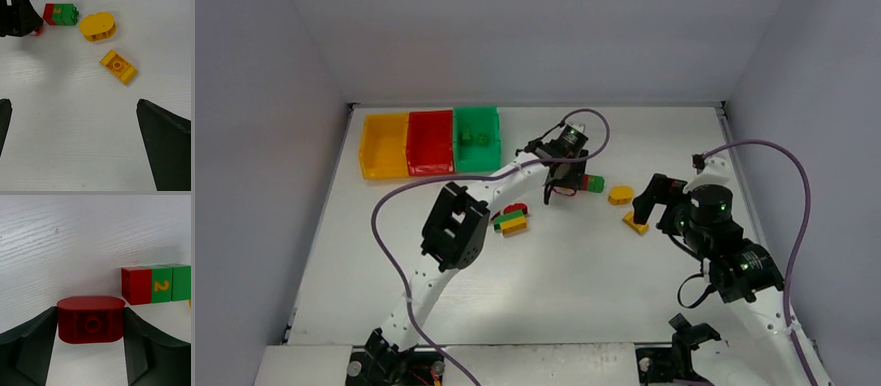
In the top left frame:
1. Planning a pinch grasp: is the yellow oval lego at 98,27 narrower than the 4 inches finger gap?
Yes.
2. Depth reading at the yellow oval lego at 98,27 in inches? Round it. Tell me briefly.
15 inches, roughly.
